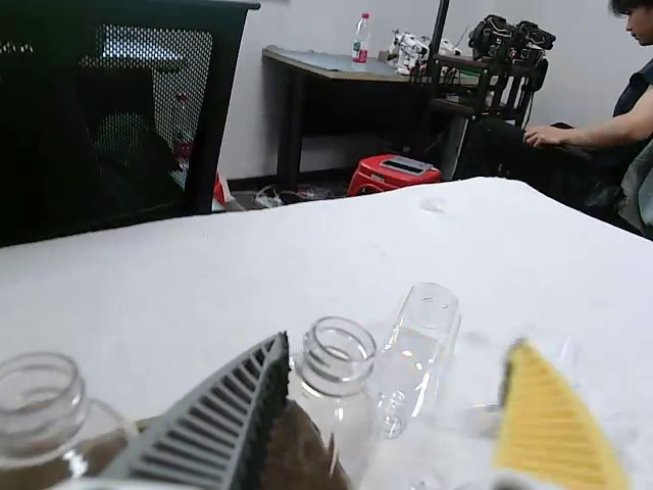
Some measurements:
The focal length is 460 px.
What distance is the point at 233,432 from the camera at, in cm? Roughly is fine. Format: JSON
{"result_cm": 9}
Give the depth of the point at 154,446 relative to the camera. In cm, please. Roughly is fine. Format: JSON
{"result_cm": 8}
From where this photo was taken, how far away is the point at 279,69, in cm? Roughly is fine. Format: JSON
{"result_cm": 206}
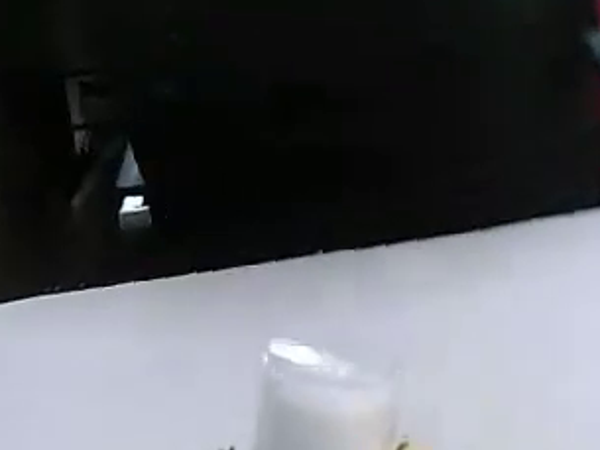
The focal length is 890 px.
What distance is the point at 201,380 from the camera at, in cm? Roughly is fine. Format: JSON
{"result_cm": 41}
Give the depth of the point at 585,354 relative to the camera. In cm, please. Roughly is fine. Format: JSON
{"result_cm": 40}
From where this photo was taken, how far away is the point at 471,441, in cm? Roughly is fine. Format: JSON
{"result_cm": 38}
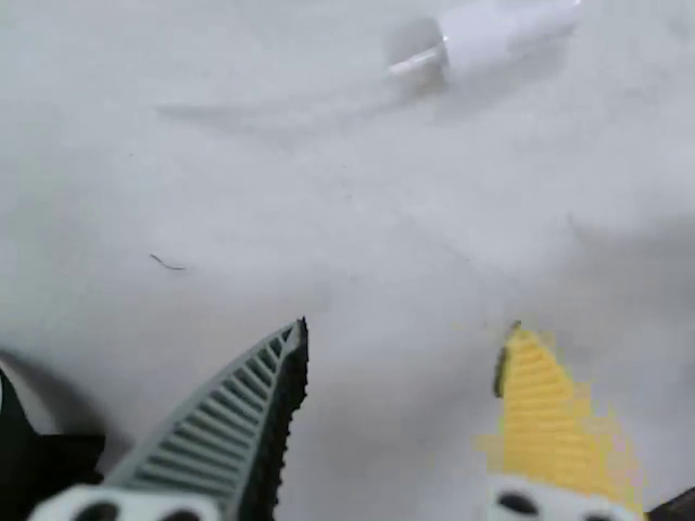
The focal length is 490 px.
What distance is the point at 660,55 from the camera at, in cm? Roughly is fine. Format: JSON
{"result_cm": 16}
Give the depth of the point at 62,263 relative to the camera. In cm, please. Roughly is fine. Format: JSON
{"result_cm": 20}
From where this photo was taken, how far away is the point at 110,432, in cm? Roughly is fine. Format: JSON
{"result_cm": 23}
